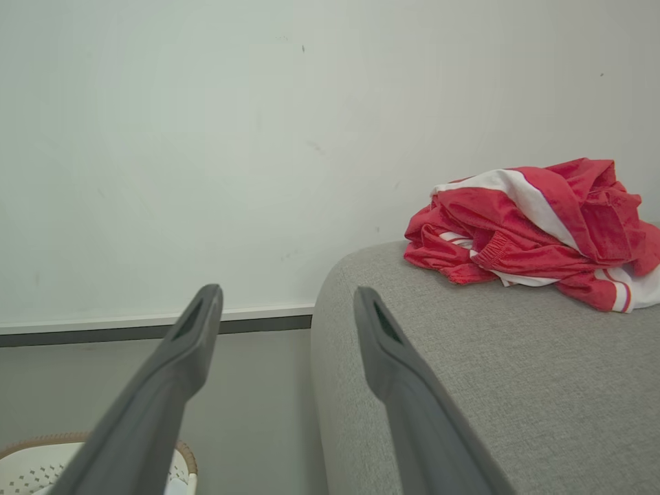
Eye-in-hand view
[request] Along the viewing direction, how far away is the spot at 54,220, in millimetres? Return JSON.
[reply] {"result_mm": 631}
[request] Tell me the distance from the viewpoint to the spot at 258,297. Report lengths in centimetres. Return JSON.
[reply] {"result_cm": 78.3}
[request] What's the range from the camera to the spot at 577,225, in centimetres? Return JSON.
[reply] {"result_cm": 31.6}
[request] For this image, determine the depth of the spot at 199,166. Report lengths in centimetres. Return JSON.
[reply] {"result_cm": 63.5}
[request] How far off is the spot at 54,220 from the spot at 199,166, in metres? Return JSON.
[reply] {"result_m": 0.327}
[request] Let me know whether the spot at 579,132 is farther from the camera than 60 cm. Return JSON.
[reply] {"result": true}
